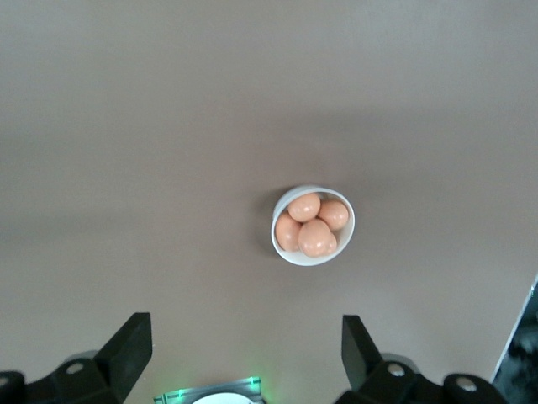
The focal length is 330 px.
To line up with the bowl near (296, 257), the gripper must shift right.
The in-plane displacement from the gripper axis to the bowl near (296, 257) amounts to 4.9 cm to the right and 5.1 cm down.
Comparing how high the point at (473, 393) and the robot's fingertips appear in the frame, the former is lower.
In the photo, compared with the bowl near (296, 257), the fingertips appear lower.
